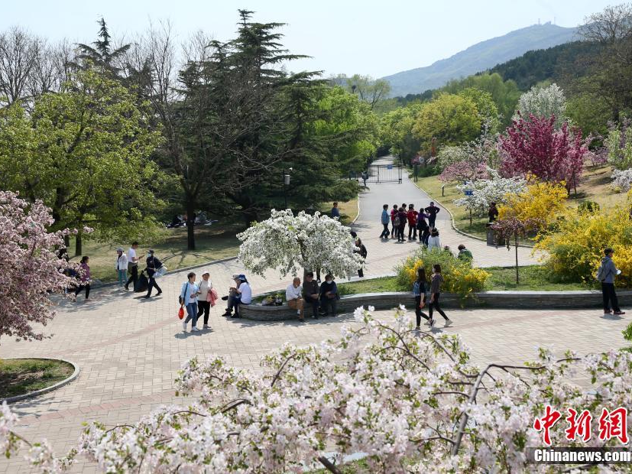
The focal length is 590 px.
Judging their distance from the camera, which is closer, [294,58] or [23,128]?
[23,128]

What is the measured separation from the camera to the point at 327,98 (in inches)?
1621

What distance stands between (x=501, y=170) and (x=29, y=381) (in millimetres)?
25825

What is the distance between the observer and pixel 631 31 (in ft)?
147

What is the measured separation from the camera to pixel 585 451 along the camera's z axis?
4128 millimetres

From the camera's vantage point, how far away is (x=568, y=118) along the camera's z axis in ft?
151

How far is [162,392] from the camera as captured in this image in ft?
32.5

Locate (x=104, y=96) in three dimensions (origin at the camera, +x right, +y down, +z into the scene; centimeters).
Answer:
(-767, -508, 2125)

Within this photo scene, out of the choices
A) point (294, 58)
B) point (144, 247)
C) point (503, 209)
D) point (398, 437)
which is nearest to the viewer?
point (398, 437)

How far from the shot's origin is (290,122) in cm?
3183

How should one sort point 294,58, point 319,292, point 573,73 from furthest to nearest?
point 573,73, point 294,58, point 319,292

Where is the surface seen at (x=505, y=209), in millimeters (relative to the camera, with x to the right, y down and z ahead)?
(5889, -844, 18355)

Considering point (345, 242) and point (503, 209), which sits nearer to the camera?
point (345, 242)

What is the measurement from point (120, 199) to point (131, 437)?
17.6 meters

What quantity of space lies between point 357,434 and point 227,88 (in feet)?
89.2

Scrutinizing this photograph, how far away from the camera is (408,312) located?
14.4m

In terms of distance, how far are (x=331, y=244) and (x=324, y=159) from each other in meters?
18.3

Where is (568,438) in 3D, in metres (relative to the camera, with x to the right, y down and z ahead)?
(1.78, 1.42, 4.17)

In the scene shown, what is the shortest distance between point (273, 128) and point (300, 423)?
27690mm

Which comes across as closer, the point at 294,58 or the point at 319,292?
the point at 319,292

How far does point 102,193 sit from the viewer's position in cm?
2007

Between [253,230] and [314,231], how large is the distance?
5.52 ft

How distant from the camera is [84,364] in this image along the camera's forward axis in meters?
11.7
